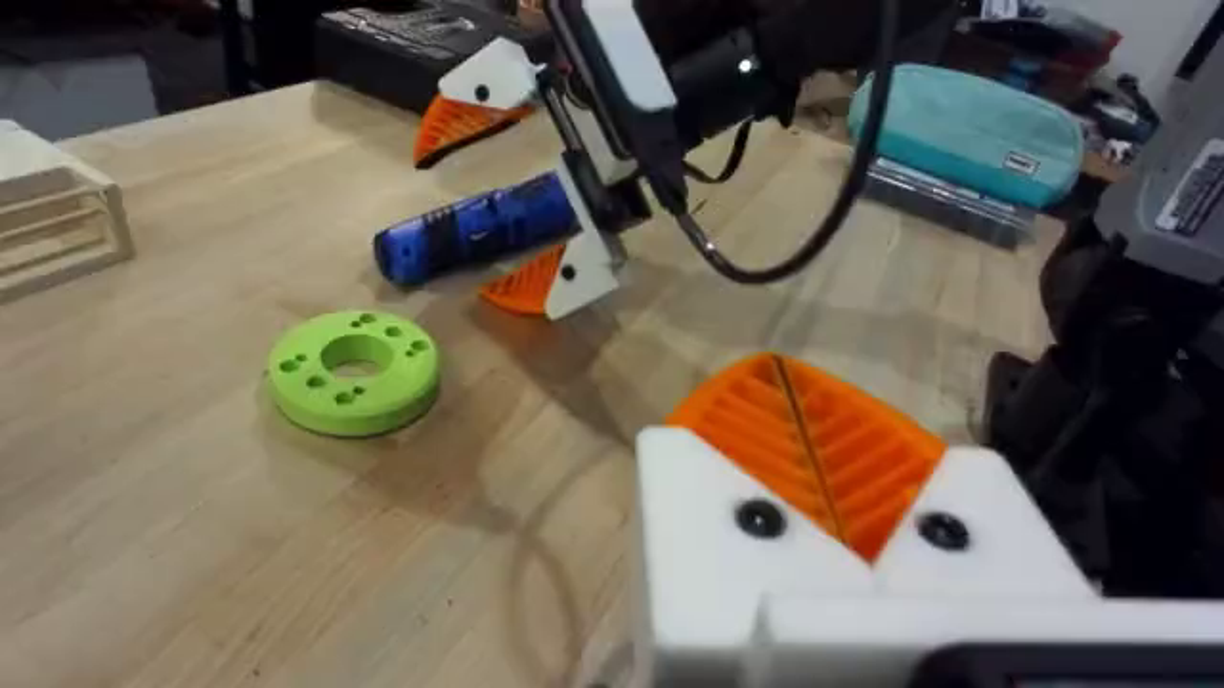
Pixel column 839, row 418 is 19.4 cm above the work surface.
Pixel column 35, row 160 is 5.3 cm above the work surface.
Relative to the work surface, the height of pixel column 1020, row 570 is 20.4 cm.
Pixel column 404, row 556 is 0.0 cm above the work surface.
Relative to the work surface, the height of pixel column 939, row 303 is 0.0 cm.
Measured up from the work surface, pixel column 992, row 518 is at 20.3 cm.
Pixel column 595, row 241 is 7.4 cm above the work surface.
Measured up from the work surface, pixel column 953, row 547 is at 20.2 cm.
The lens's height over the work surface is 28.0 cm.
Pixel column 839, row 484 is 19.3 cm above the work surface.
